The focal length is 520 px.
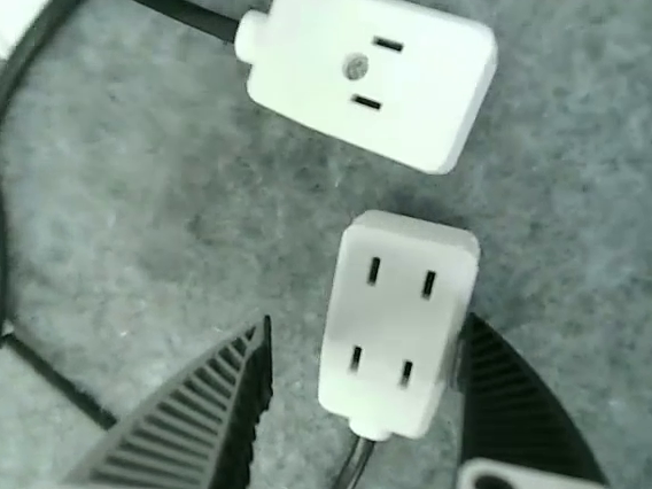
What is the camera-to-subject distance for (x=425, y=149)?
106 mm

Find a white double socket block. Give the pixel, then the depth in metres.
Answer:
[397, 312], 0.113 metres

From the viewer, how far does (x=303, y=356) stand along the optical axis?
0.143 m

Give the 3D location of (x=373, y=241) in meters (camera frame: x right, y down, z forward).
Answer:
(0.010, -0.001, 0.111)

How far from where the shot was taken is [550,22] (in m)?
0.118

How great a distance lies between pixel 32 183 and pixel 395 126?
11.0 cm

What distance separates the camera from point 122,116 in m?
0.143

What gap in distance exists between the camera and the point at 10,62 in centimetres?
14.1

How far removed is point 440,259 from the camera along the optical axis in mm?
108

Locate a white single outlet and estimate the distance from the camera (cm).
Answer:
[369, 71], 10.8 cm

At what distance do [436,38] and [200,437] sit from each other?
0.281 feet

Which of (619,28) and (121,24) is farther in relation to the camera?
(121,24)

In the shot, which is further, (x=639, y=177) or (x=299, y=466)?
(x=299, y=466)

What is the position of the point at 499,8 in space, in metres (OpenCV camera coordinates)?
(0.040, -0.054, 0.120)

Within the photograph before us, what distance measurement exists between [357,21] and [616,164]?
0.067m

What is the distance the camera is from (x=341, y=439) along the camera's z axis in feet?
0.476

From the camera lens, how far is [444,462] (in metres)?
0.140

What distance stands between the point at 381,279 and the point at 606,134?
62mm

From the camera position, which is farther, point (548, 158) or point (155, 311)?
point (155, 311)
